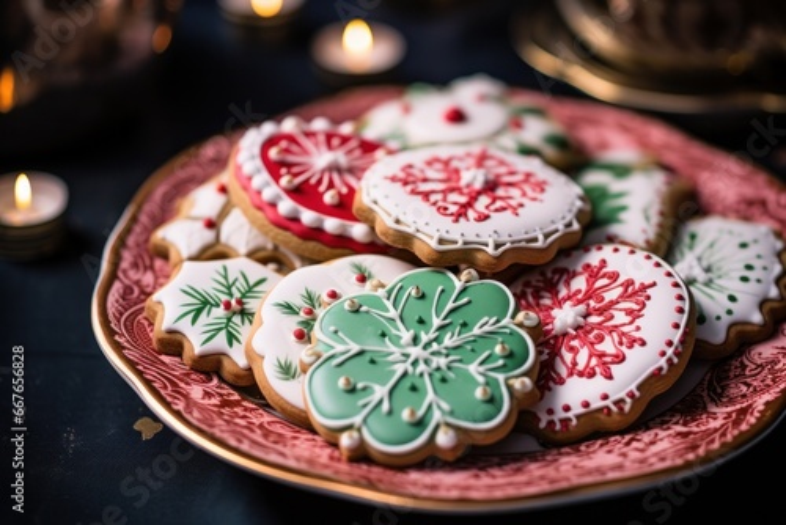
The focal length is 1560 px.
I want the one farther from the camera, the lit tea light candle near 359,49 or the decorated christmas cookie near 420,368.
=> My answer is the lit tea light candle.
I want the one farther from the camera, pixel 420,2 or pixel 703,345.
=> My answer is pixel 420,2.
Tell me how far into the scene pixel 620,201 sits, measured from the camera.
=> The depth is 50.8 centimetres.
